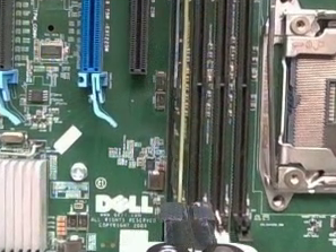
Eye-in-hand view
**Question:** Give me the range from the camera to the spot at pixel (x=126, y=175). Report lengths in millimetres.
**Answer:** About 211 millimetres.

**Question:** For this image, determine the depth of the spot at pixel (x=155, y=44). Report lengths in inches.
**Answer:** About 8.0 inches.

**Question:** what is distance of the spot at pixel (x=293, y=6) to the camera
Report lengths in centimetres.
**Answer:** About 20.3 centimetres.

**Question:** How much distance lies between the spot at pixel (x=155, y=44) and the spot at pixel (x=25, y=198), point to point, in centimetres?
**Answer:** About 9.0 centimetres.

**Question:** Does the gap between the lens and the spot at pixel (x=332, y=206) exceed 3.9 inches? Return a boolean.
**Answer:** True

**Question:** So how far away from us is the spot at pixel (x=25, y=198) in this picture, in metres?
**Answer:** About 0.200 metres.

